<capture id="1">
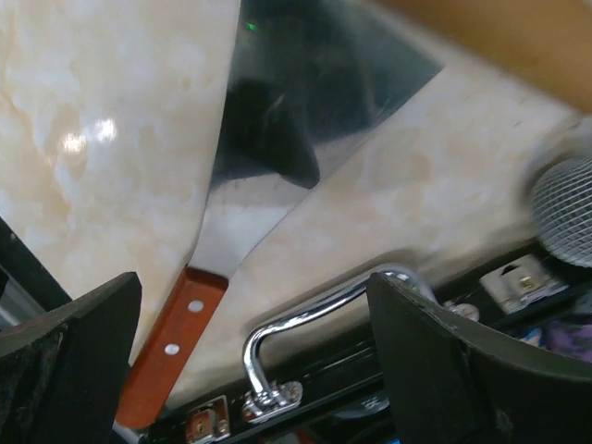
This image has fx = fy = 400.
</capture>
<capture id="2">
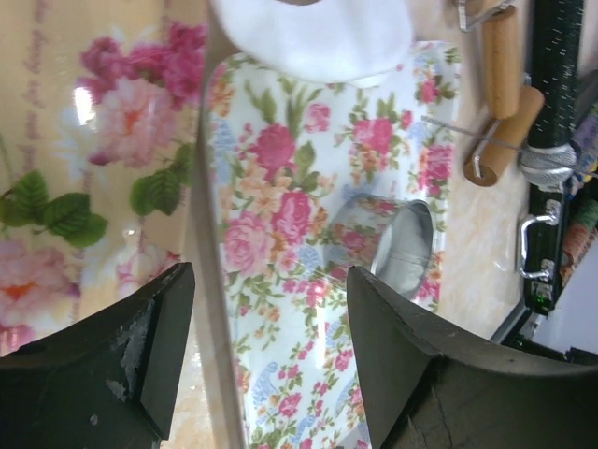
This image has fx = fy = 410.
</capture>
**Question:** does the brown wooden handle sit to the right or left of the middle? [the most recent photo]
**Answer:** right

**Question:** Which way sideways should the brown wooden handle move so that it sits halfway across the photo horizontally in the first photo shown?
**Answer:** right

